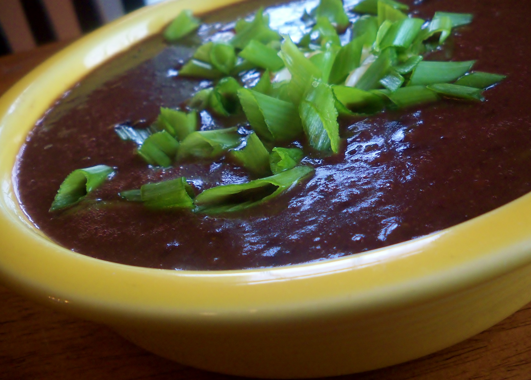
How long is the chopped green onion near 249,192, measured along its longest visible side? No need to be exact.
Answer: At full length, the chopped green onion near 249,192 measures close to 1 inch.
From this vantage point, how far off is the green herb garnish near 80,185? No need to be exact.
Answer: The distance between the lens and the green herb garnish near 80,185 is 7 inches.
